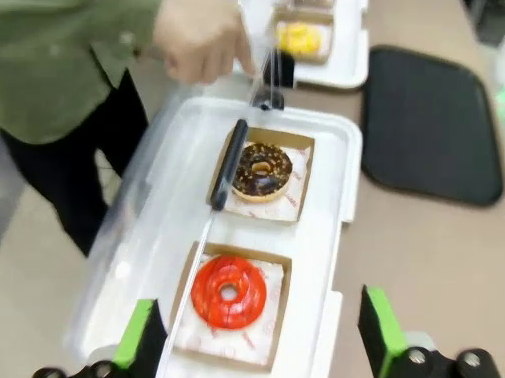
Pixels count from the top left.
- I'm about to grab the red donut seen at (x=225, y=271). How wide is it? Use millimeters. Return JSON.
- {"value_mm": 91}
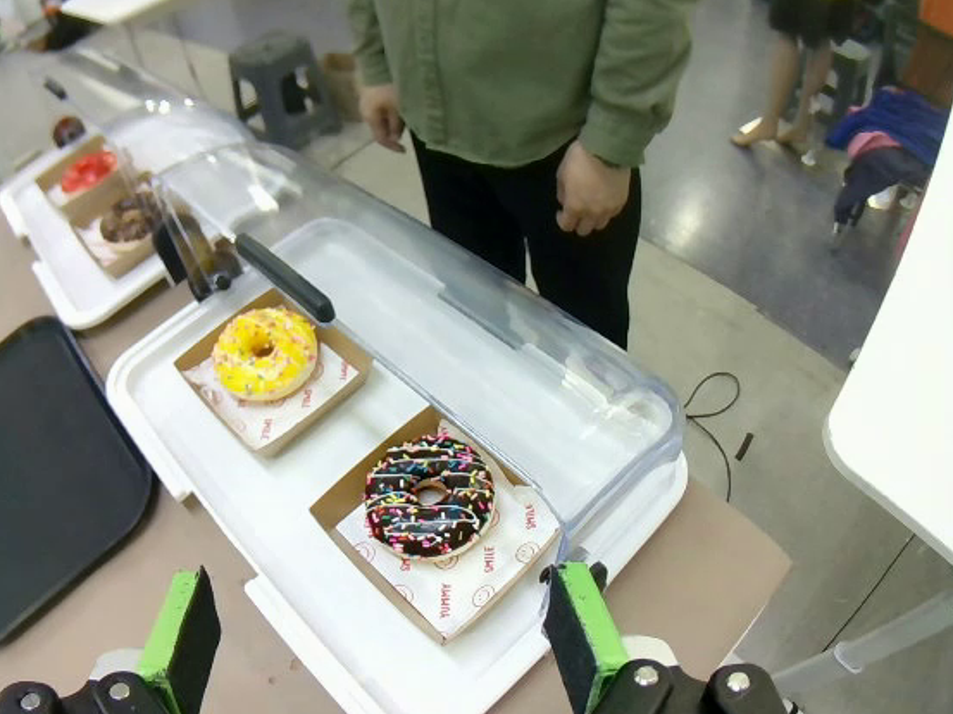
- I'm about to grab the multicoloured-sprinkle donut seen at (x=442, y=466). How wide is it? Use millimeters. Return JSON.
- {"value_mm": 88}
